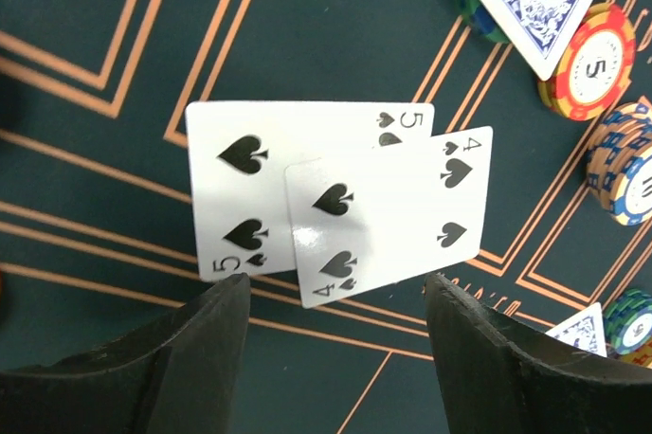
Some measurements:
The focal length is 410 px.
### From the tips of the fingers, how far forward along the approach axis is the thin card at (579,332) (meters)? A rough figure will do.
0.05 m.

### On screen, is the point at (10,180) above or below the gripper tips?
Above.

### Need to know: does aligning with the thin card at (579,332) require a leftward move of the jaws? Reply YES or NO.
NO.

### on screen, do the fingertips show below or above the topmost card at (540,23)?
Below.

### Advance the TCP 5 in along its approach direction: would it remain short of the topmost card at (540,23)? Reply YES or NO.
NO.

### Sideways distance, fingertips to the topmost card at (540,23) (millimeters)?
69 mm to the right.

